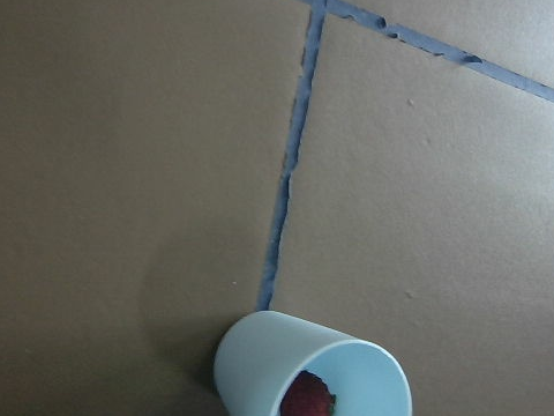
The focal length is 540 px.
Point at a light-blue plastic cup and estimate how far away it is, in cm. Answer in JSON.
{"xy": [266, 349], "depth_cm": 25.0}
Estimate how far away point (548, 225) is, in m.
0.414
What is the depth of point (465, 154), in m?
0.372
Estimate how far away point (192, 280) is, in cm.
28.5
